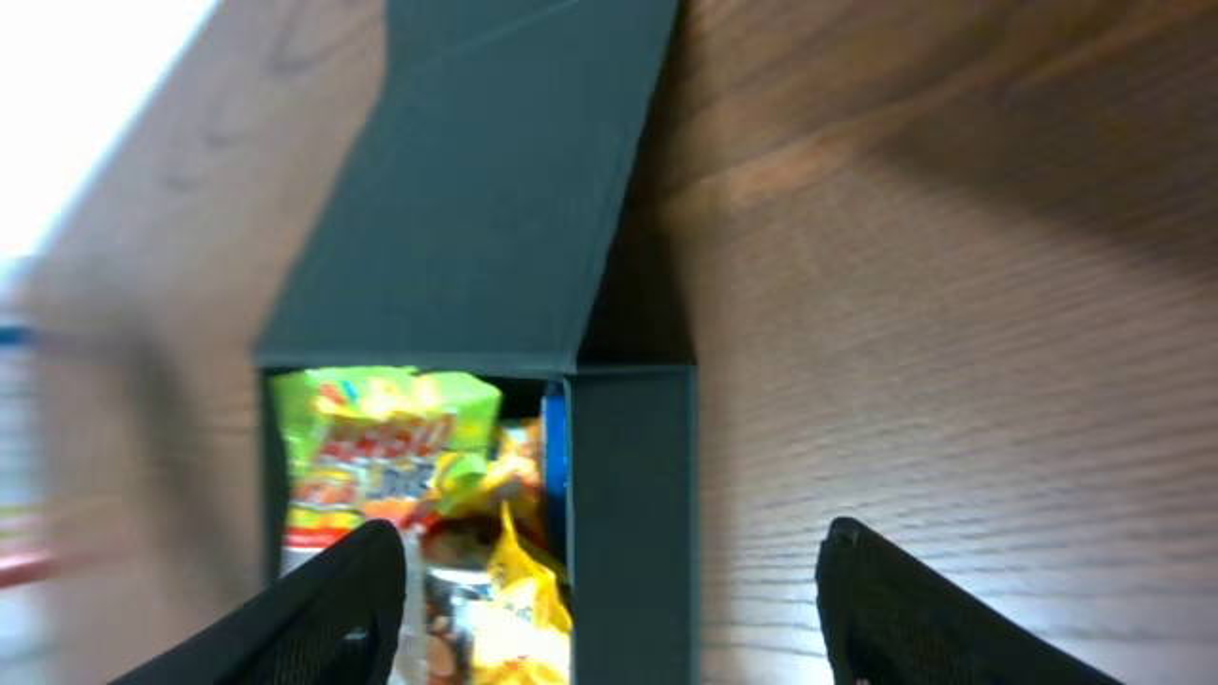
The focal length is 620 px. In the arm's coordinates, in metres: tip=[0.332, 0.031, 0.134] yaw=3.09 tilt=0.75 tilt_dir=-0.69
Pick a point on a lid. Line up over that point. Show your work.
Lid: pixel (459, 259)
Spot straight below the gripper: (858, 439)
Offset right in the picture ~ -0.132 m
Offset up in the picture ~ 0.064 m
Picture right, in the arm's axes = (cos(yaw), sin(yaw)) = (cos(3.09), sin(3.09)) = (-0.999, 0.052)
Picture up, in the arm's axes = (-sin(yaw), cos(yaw)) = (-0.052, -0.999)
Move = offset right * picture right + offset up * picture up = -0.132 * (-0.999, 0.052) + 0.064 * (-0.052, -0.999) = (0.129, -0.071) m
New position = tip + move = (0.332, 0.031) + (0.129, -0.071) = (0.461, -0.040) m
Length of the move = sqrt(0.129**2 + (-0.071)**2) = 0.147 m
Lined up to begin with (within 0.02 m)? 0.147 >= 0.02, so no
